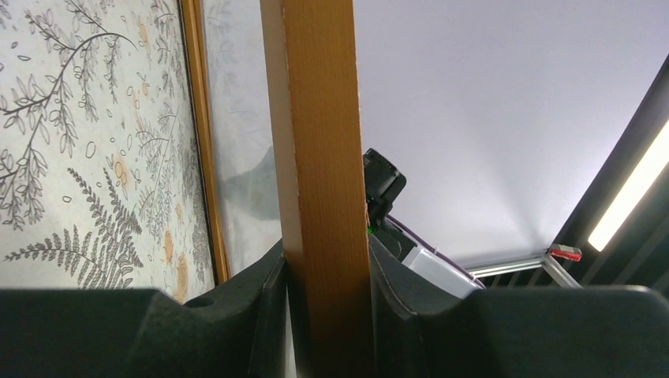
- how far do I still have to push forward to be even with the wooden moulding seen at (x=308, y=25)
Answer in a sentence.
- Moving straight along its axis, the tool tip reaches the level of the wooden moulding seen at (x=308, y=25) after 0.3 in.
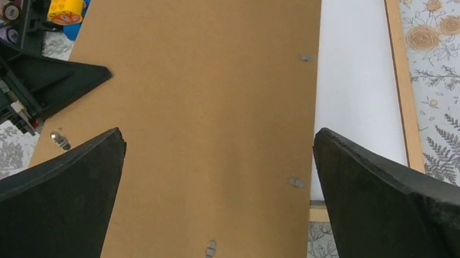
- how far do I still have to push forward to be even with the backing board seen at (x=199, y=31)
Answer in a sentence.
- Moving straight along its axis, the tool tip reaches the level of the backing board seen at (x=199, y=31) after 9.2 in.
